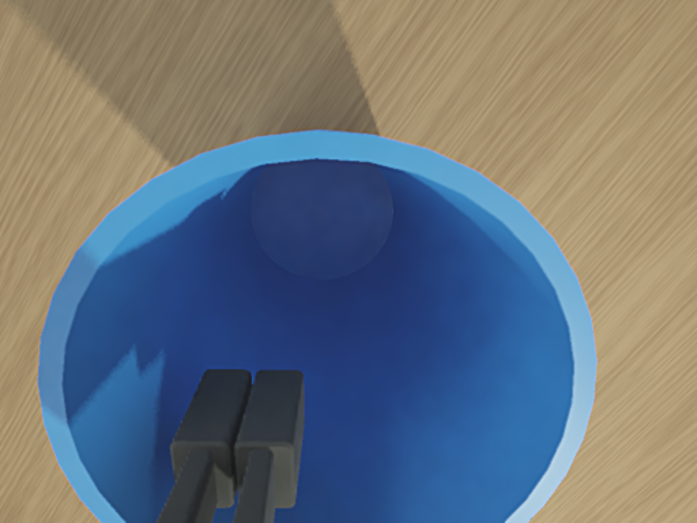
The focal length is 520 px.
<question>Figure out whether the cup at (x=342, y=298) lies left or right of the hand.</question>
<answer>right</answer>
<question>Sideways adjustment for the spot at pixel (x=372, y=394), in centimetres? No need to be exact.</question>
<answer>2 centimetres right</answer>
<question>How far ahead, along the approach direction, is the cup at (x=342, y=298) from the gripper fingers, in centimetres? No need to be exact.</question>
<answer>about 7 centimetres</answer>
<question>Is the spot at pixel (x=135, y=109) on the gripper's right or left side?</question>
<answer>left</answer>
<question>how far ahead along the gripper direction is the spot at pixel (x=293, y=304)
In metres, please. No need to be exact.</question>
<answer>about 0.06 metres</answer>
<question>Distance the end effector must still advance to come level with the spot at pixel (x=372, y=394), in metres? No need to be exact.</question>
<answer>about 0.02 metres</answer>
